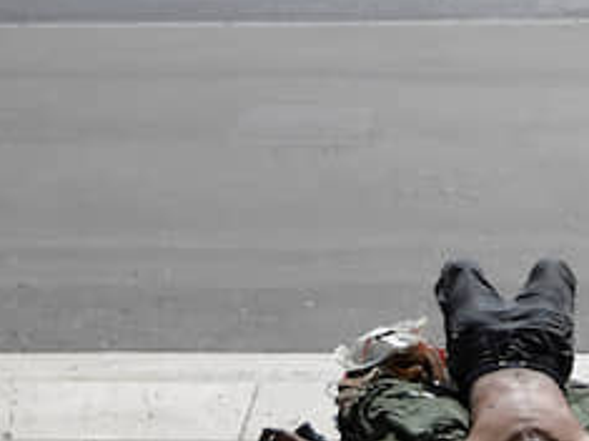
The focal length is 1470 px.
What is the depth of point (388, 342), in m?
5.684
